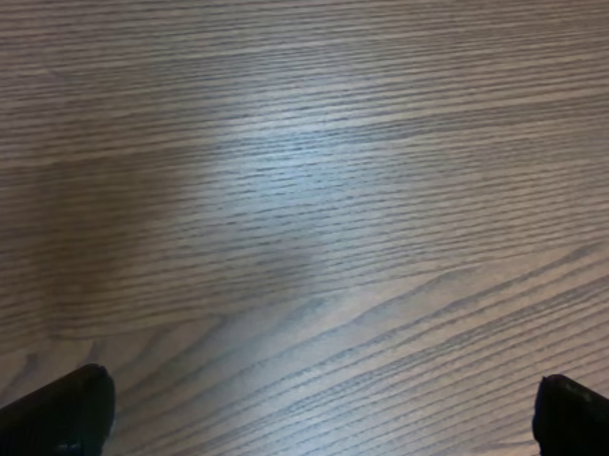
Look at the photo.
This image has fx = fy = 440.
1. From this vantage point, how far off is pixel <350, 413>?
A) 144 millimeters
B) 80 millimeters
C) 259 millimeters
C
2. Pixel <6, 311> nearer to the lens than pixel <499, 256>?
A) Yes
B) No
A
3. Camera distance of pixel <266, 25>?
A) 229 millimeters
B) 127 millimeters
A
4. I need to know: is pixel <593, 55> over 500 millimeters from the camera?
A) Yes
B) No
B
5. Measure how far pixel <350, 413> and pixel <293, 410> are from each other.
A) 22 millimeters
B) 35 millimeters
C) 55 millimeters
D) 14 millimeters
B
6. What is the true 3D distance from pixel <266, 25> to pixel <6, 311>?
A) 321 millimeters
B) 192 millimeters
B
